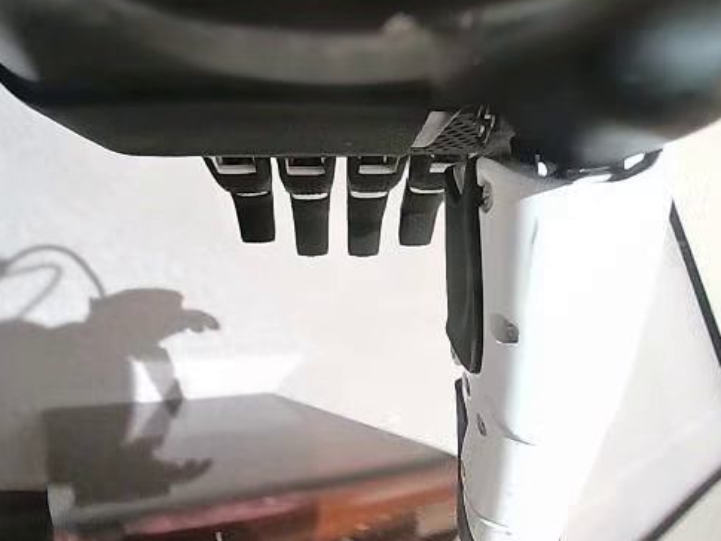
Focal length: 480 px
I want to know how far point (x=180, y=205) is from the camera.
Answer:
About 58.5 centimeters.
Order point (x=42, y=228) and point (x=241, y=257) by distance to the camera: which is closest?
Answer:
Point (x=42, y=228).
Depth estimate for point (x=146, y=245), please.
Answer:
About 55.6 centimeters.
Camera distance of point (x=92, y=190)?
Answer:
About 53.8 centimeters.
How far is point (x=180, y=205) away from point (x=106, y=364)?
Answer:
About 20.4 centimeters.
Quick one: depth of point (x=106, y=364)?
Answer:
About 51.2 centimeters.
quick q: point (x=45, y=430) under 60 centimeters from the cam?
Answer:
Yes.
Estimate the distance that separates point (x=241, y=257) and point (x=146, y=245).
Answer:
About 11.4 centimeters.
